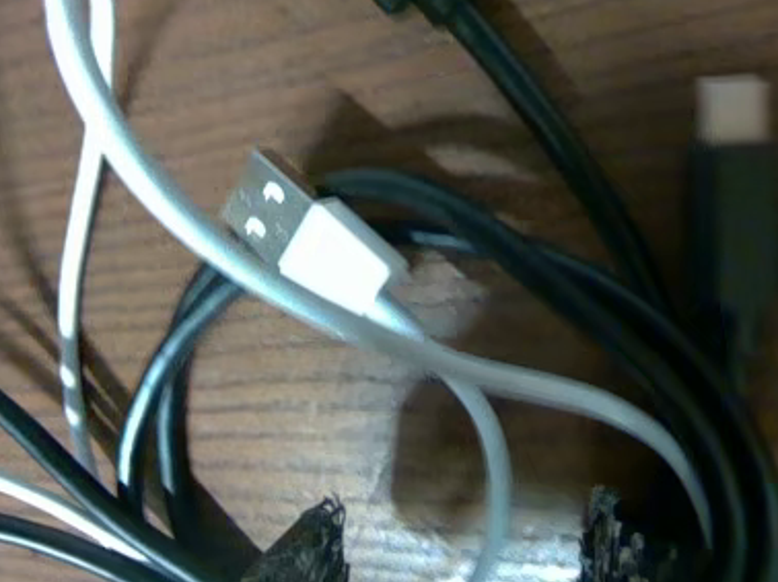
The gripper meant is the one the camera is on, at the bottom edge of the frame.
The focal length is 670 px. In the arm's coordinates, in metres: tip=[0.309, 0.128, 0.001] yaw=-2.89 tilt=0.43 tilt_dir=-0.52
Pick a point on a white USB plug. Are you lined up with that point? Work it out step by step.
White USB plug: at (303, 235)
Where the gripper would land: (474, 534)
Gap right in the image ≈ -0.021 m
Gap up in the image ≈ 0.048 m
Image right, in the arm's axes = (cos(yaw), sin(yaw)) = (cos(-2.89), sin(-2.89)) = (-0.969, -0.249)
Image up, in the arm's axes = (-sin(yaw), cos(yaw)) = (0.249, -0.969)
Move = gap right · image right + gap up · image up = -0.021 · (-0.969, -0.249) + 0.048 · (0.249, -0.969) = (0.032, -0.041) m
Goal = tip + move = (0.309, 0.128) + (0.032, -0.041) = (0.341, 0.087) m
Length of the move = √(0.032² + (-0.041)²) = 0.052 m
Lined up (within 0.02 m)? 0.052 ≥ 0.02, so no
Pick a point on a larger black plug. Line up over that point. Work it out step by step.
Larger black plug: at (735, 163)
Where the gripper would land: (474, 534)
Gap right in the image ≈ 0.035 m
Gap up in the image ≈ 0.056 m
Image right, in the arm's axes = (cos(yaw), sin(yaw)) = (cos(-2.89), sin(-2.89)) = (-0.969, -0.249)
Image up, in the arm's axes = (-sin(yaw), cos(yaw)) = (0.249, -0.969)
Move = gap right · image right + gap up · image up = 0.035 · (-0.969, -0.249) + 0.056 · (0.249, -0.969) = (-0.020, -0.063) m
Goal = tip + move = (0.309, 0.128) + (-0.020, -0.063) = (0.289, 0.065) m
Length of the move = √((-0.020)² + (-0.063)²) = 0.066 m
Lined up to begin with (within 0.02 m)? 0.066 ≥ 0.02, so no
